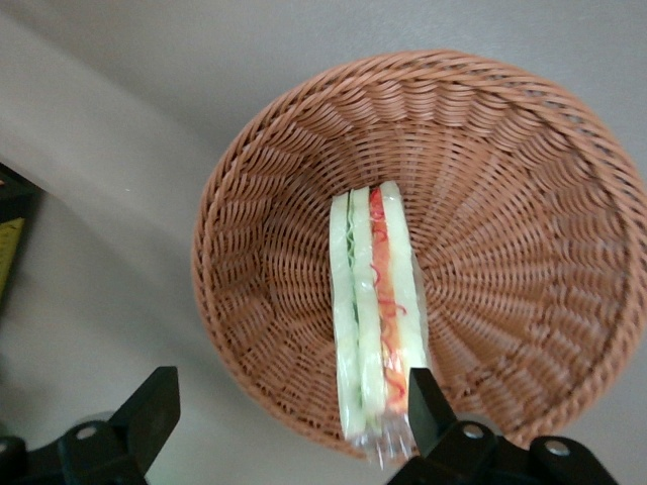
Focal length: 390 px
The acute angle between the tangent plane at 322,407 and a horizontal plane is 55 degrees.
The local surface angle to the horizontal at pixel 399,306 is 47 degrees.
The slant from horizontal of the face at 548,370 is 59 degrees.
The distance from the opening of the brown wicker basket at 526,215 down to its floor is 0.040m.
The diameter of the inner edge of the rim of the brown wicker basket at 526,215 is 0.270m.
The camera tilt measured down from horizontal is 69 degrees.
